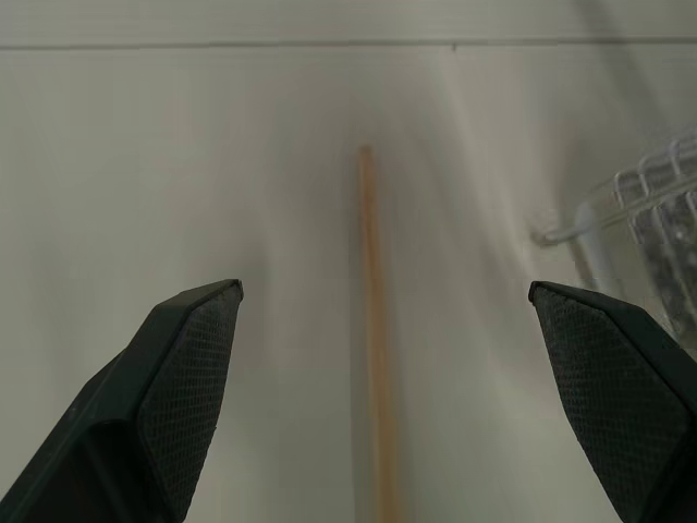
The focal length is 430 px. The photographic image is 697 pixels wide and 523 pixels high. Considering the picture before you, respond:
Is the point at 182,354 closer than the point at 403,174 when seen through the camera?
Yes

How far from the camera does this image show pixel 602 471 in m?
0.076

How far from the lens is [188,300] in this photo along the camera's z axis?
3.17 inches

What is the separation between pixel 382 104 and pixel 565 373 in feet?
0.377

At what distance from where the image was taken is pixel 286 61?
0.528 ft

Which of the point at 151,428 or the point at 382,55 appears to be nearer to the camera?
the point at 151,428

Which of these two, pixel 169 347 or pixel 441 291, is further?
pixel 441 291

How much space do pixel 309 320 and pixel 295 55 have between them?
10.1 cm

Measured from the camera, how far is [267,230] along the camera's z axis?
141mm

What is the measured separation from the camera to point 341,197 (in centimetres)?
14.8

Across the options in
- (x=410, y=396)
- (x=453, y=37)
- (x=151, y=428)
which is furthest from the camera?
(x=453, y=37)

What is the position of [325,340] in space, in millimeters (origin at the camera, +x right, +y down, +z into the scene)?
(-7, 23, 133)

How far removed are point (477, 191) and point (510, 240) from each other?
21 mm

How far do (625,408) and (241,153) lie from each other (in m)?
0.129

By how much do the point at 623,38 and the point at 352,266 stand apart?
0.162m

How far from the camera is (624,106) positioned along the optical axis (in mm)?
176

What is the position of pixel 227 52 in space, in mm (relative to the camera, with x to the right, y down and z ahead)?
(-45, -79, 159)

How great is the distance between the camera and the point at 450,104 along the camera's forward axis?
16.7 cm

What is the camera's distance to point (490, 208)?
15.7 cm

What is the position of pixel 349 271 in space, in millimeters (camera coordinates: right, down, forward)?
(0, 2, 141)

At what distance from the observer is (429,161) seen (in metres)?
0.158

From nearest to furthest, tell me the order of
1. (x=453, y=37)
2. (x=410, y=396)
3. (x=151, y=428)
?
(x=151, y=428), (x=410, y=396), (x=453, y=37)

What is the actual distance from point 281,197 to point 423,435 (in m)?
0.087
